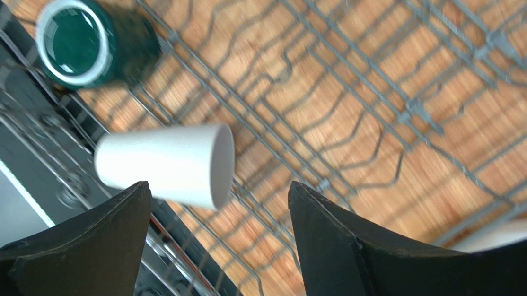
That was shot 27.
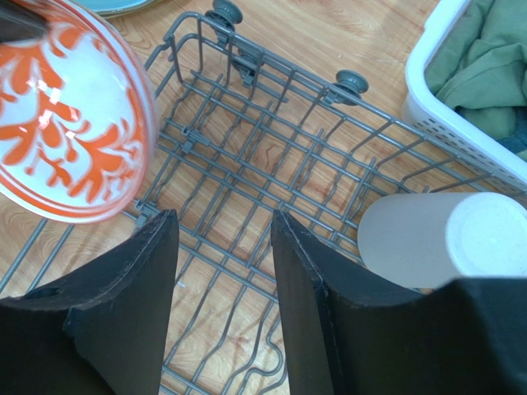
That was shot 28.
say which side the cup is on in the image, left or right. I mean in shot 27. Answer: left
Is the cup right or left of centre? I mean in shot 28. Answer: right
